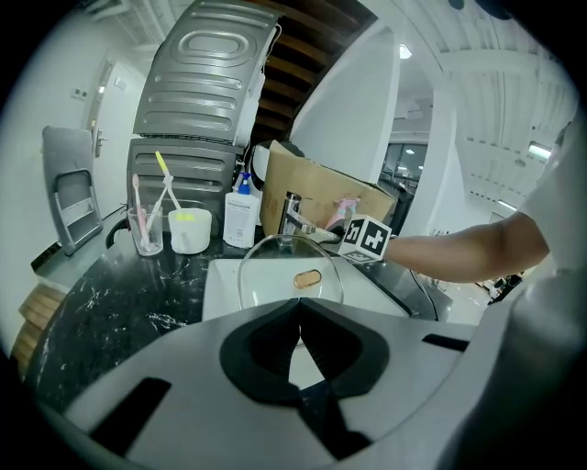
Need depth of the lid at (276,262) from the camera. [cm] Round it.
It's 39 cm away.
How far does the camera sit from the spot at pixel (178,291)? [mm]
Around 186 mm.
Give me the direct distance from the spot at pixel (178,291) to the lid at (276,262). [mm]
My estimate is 250 mm.
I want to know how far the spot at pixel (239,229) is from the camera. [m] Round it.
It's about 0.35 m away.
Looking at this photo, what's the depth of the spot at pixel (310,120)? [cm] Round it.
Estimated at 154 cm.
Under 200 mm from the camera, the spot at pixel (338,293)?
No.
